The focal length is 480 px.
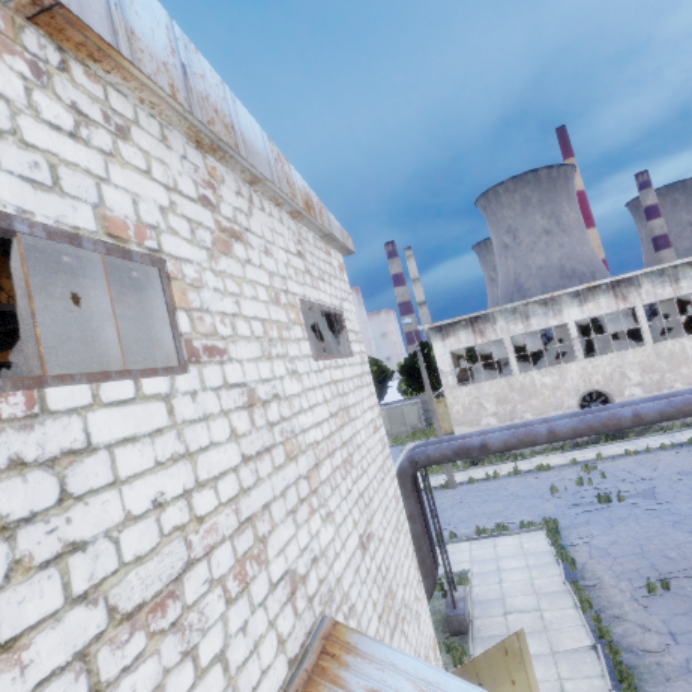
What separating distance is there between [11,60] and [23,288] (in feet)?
20.5

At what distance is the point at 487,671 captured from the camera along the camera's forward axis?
610 centimetres

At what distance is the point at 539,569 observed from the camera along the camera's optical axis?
16.7 metres

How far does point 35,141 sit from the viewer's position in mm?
3132

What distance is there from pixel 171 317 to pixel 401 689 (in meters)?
4.29

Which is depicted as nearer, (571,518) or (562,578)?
(562,578)

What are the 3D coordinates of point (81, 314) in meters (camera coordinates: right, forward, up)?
(-5.39, 9.77, 0.65)

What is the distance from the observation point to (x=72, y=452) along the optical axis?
283 cm

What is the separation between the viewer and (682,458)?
24.3 metres

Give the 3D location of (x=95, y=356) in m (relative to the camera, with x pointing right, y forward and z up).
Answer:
(-6.97, 13.33, -0.28)

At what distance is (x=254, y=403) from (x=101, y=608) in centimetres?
269

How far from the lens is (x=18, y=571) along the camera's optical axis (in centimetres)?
236

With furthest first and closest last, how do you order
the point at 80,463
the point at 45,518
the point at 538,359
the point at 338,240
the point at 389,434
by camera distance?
the point at 389,434, the point at 538,359, the point at 338,240, the point at 80,463, the point at 45,518

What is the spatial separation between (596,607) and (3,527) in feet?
51.9

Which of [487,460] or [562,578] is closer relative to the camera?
[562,578]

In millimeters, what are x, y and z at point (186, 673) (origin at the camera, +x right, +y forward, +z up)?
(-1084, 3290, -2222)

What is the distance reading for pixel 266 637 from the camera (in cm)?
435

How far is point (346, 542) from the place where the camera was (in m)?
7.01

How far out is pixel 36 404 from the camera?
2676mm

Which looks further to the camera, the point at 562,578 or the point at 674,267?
the point at 674,267

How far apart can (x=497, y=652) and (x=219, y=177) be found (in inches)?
273

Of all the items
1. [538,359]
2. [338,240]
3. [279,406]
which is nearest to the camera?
[279,406]

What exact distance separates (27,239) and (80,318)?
31.5ft
